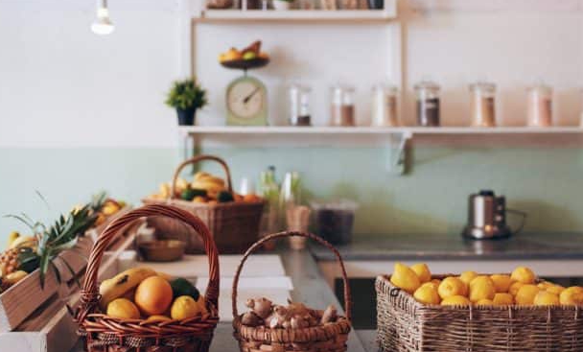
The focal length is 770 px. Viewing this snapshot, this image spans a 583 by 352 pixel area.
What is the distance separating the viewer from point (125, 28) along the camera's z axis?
3648 mm

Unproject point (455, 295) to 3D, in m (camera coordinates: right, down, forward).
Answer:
(0.33, 0.24, 1.60)

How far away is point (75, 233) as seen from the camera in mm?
1936

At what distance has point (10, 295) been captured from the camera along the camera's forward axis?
1.57 meters

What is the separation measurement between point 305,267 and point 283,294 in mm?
588

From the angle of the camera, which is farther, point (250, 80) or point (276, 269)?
point (250, 80)

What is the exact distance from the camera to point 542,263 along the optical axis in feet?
11.1

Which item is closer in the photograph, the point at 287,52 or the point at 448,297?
the point at 448,297

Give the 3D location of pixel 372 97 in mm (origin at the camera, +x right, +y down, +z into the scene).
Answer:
(388, -381, 3744)

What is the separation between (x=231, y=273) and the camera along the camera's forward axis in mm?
2730

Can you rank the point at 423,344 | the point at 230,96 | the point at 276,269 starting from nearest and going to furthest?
the point at 423,344, the point at 276,269, the point at 230,96

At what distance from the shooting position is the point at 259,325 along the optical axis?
1.63 metres

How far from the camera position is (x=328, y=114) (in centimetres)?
377

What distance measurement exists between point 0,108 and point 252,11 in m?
1.32

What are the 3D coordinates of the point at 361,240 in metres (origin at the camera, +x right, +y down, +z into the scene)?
(0.32, 0.30, 3.63)

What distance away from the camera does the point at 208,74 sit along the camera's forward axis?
12.1 feet

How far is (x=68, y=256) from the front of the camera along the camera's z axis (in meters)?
2.04

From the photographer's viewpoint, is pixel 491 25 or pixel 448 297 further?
pixel 491 25

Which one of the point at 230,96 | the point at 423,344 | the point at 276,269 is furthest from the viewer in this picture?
the point at 230,96

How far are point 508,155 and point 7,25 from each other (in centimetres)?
254

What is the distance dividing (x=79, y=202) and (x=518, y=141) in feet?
7.12

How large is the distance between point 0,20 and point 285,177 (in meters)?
1.58

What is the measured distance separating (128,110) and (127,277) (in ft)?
6.95
